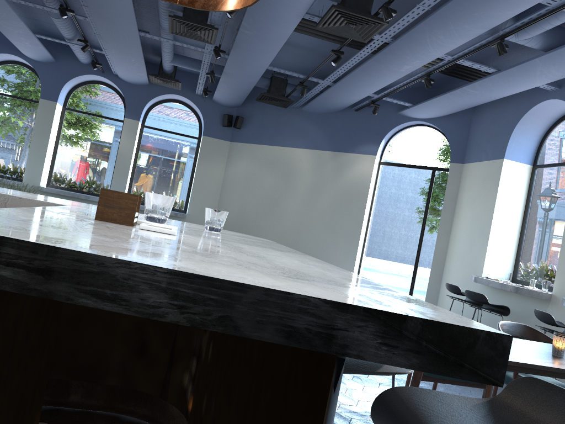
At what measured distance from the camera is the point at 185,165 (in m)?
10.7

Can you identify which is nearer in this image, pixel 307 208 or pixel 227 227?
pixel 307 208

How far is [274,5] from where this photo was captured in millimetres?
5030

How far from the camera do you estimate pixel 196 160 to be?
35.1ft

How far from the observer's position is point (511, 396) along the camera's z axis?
123 centimetres

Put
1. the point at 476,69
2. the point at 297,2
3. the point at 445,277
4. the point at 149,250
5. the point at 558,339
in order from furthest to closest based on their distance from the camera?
the point at 445,277 > the point at 476,69 > the point at 297,2 > the point at 558,339 > the point at 149,250

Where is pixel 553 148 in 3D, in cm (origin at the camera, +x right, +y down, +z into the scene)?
(369, -86, 667)

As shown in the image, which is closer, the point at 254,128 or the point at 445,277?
the point at 445,277

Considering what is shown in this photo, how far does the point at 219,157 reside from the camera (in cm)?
1034

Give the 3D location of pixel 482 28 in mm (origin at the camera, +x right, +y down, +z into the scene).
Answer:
(1921, -1762, 4700)

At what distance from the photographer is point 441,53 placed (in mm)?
5536

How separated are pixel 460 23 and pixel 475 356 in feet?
14.9

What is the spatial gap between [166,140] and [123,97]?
123 centimetres

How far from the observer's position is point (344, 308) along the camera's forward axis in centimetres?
123

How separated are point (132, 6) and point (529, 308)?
6.04 m

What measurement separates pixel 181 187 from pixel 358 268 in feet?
14.2

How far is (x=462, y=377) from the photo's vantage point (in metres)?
0.75

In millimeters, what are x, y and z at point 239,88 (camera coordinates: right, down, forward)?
(-761, -2176, 8594)

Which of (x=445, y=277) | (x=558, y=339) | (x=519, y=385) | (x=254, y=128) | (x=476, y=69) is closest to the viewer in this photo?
(x=519, y=385)

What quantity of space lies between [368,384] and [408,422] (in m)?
3.26

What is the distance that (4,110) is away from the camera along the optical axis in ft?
32.4

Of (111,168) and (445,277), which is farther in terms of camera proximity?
(111,168)

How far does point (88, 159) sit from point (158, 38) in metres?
4.11
